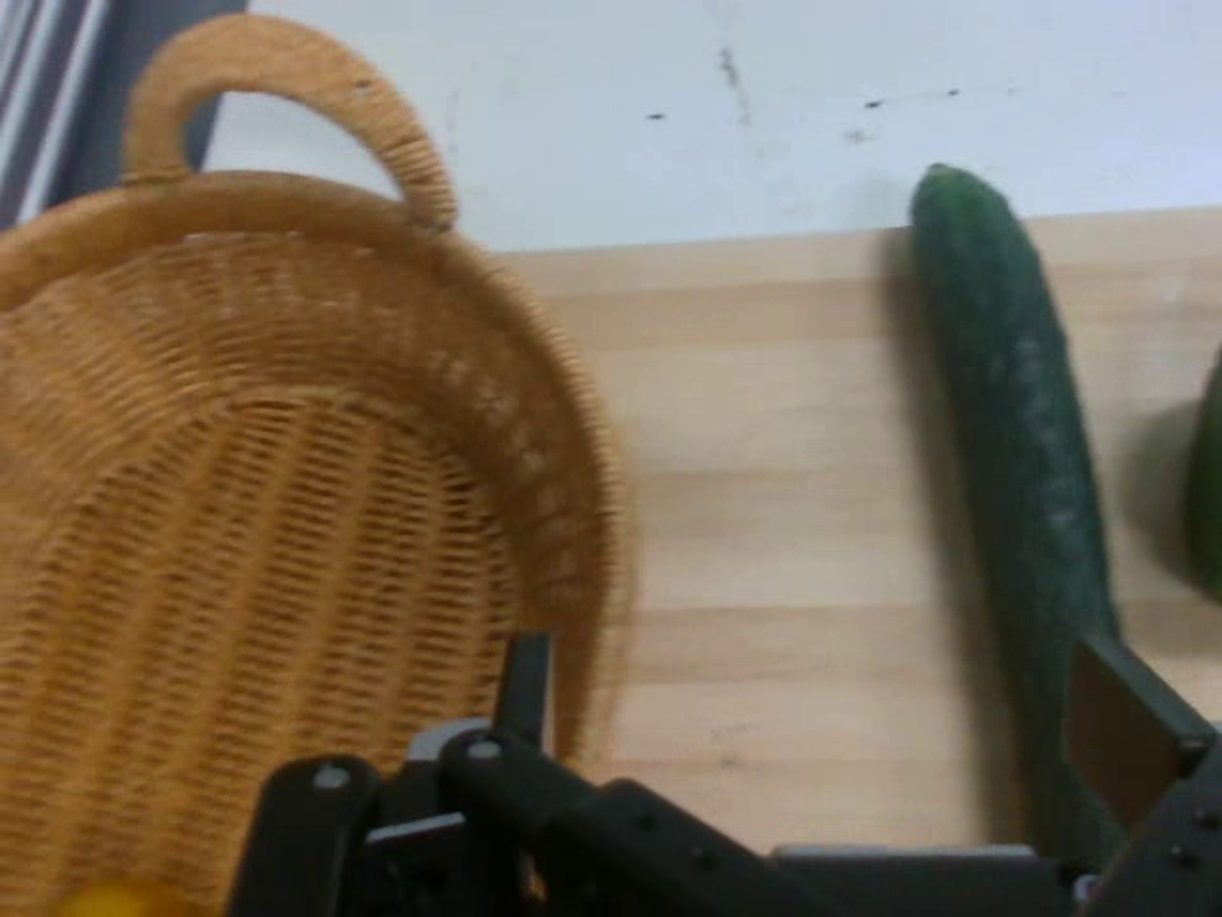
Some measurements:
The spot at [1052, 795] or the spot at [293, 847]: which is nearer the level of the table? the spot at [1052, 795]
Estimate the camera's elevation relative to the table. around 36.3 cm
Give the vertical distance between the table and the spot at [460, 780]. around 23.8 cm
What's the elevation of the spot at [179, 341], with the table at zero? around 1.8 cm
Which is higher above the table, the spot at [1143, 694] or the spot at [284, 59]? the spot at [1143, 694]
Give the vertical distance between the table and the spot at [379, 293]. around 3.8 cm
